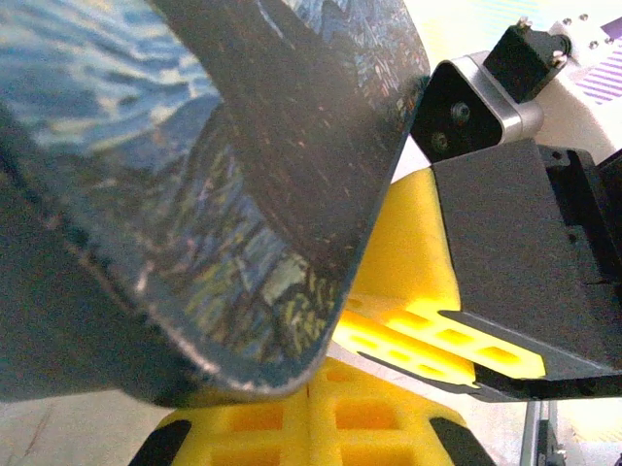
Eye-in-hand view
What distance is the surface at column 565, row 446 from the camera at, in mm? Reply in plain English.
Along the camera's viewing axis, the surface at column 565, row 446 is 535 millimeters out.
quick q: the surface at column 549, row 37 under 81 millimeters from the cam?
No.
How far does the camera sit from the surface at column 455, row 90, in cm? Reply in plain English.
The range from the camera to the surface at column 455, row 90 is 15.1 centimeters.
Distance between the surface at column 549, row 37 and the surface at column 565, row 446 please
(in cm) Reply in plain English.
The direct distance between the surface at column 549, row 37 and the surface at column 565, row 446 works out to 61.1 centimeters.
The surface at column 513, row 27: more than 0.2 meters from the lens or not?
No.
